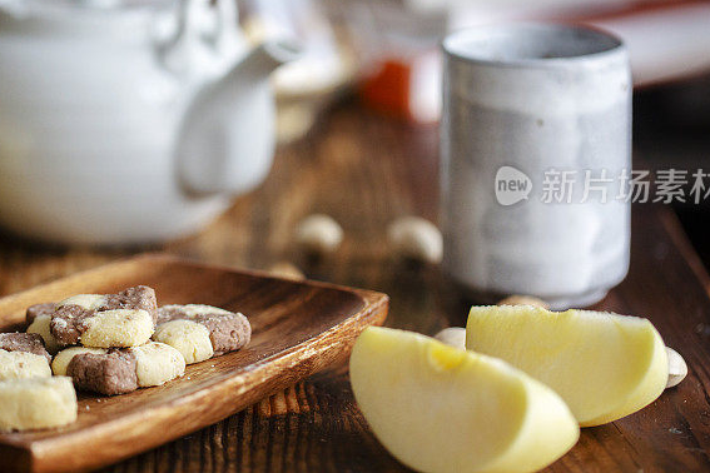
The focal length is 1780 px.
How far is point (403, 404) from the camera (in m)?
0.56
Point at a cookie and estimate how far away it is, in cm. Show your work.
Position in the image: (119, 367)
Edges: (53, 369), (184, 364)
Size in the image = √((184 − 53)² + (369 − 364)²) = 131 px
Physical size ≈ 4.3 cm
Distance = focal length × physical size ÷ size in the image = 1780 × 4.3 ÷ 131 = 58.4 cm
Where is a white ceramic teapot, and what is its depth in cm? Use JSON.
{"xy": [107, 104], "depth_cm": 73.1}
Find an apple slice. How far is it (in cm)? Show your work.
Position in the image: (455, 409)
Edges: (349, 367), (567, 449)
Size in the image = √((567 − 349)² + (449 − 367)²) = 233 px
Physical size ≈ 7.1 cm
Distance = focal length × physical size ÷ size in the image = 1780 × 7.1 ÷ 233 = 54.2 cm
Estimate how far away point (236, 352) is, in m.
0.61
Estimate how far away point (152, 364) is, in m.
0.58
